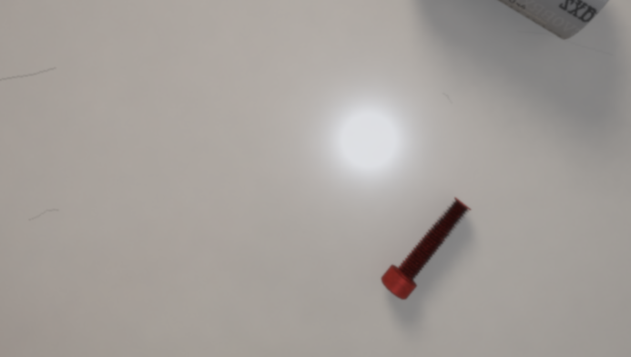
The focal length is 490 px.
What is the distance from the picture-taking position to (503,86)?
13.7cm

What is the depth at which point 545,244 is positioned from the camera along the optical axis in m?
0.141

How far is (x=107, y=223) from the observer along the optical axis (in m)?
0.152

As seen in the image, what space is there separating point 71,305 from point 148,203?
41 millimetres

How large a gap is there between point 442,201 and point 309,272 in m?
0.045

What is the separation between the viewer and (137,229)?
0.151 metres

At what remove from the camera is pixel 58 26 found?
0.147m

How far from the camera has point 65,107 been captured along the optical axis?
14.9 centimetres

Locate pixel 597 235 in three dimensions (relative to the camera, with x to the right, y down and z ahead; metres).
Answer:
(0.082, 0.016, 0.139)

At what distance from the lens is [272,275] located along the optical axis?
149 millimetres

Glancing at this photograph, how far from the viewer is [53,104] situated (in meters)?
0.149

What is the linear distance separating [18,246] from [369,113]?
0.115 m

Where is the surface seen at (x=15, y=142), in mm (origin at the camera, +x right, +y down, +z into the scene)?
(-90, -11, 152)
